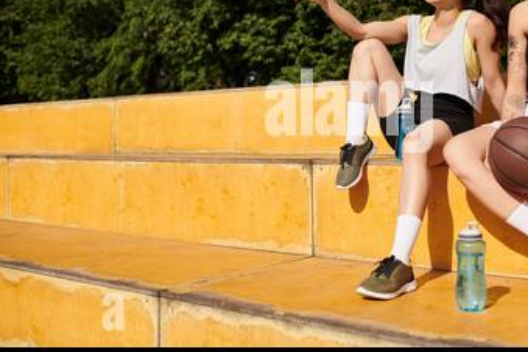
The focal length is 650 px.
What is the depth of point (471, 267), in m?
2.646
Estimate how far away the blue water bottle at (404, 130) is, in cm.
339.6
